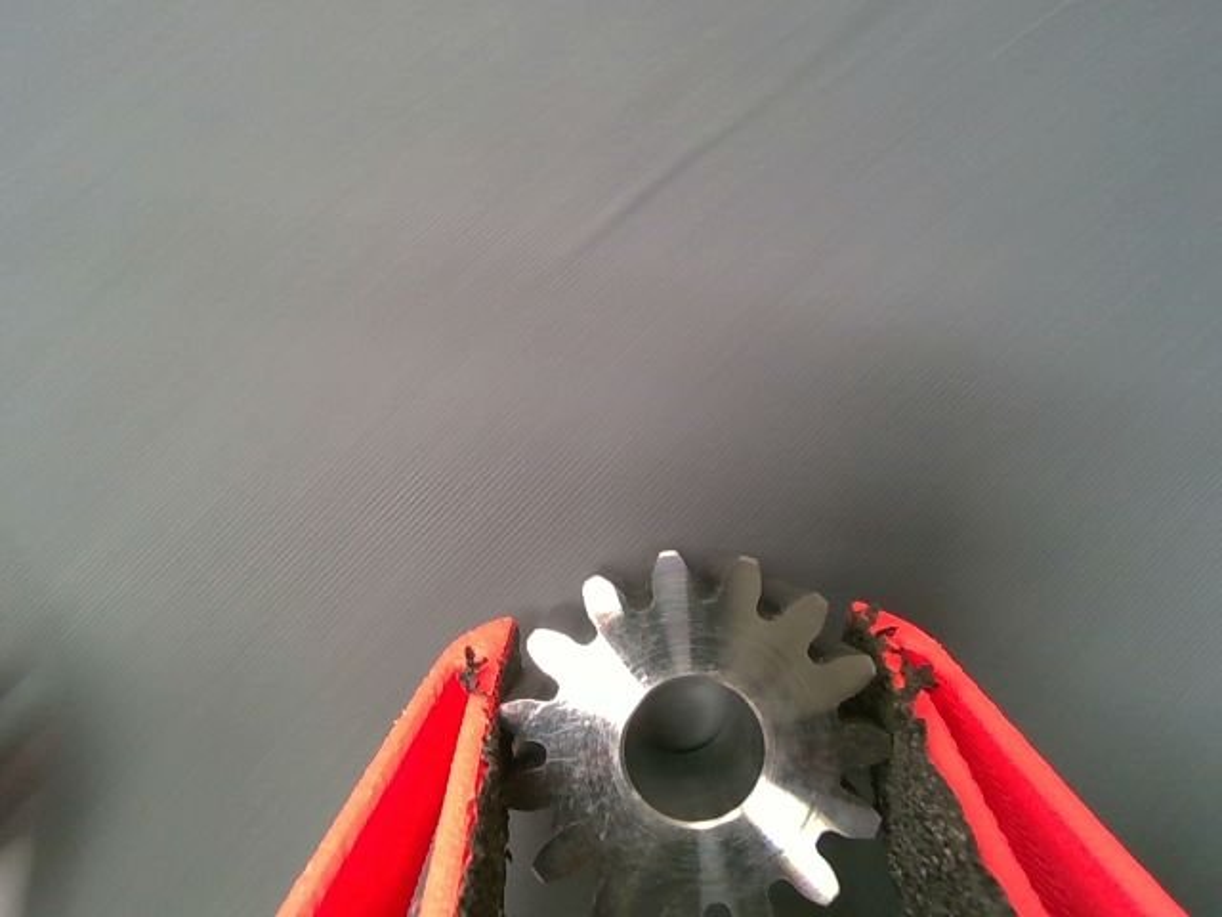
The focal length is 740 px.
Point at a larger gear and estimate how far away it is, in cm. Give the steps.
Position in the image: (673, 851)
Edges: (514, 734), (883, 734)
Size in the image = 883 - 514 = 369 px
True size ≈ 3.9 cm
Distance from the camera = focal length · true size / size in the image = 740 · 3.9 / 369 = 7.8 cm
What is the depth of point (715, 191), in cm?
11.1
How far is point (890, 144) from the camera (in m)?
0.111
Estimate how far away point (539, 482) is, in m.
0.108
